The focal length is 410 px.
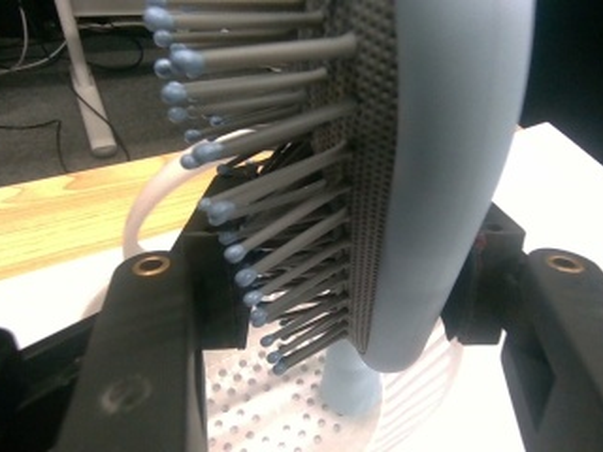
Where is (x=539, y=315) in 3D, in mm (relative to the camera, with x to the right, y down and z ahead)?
(41, 15, 69)

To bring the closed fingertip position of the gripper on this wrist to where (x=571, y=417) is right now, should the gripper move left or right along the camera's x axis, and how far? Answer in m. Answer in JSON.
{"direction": "right", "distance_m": 0.030}

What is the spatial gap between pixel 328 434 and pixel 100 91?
5.053 feet

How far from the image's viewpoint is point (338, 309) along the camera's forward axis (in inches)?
3.68

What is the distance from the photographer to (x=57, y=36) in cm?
140.8

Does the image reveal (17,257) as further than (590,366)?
Yes

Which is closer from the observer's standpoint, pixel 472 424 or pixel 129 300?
pixel 129 300

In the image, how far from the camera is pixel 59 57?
4.856ft

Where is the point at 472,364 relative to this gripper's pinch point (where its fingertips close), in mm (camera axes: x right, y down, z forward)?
(97, 90, 140)

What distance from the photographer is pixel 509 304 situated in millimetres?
85

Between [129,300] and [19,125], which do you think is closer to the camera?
[129,300]

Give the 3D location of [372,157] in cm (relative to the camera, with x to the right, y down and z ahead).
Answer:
(1.1, -1.1, 6.3)

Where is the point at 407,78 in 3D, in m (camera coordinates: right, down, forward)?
(0.013, -0.019, 0.051)

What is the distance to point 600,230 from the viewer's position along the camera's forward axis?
342 millimetres

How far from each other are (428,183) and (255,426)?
184mm

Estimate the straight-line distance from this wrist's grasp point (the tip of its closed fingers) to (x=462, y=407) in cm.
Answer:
18.2

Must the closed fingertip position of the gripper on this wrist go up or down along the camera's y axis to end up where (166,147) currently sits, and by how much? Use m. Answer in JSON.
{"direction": "up", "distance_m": 0.245}

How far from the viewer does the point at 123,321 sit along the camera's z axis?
0.065 metres

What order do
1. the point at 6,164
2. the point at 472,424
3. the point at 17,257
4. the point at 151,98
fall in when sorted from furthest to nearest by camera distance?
1. the point at 151,98
2. the point at 6,164
3. the point at 17,257
4. the point at 472,424

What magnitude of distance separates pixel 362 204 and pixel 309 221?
1.4 centimetres

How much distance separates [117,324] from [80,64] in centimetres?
155.4

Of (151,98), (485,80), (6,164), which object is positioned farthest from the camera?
(151,98)

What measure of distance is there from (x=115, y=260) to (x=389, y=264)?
0.227 m

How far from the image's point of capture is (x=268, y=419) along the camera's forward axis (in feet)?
0.678

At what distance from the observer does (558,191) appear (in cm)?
36.6

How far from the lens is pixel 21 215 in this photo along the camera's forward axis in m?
0.290

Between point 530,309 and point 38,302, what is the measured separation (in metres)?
0.249
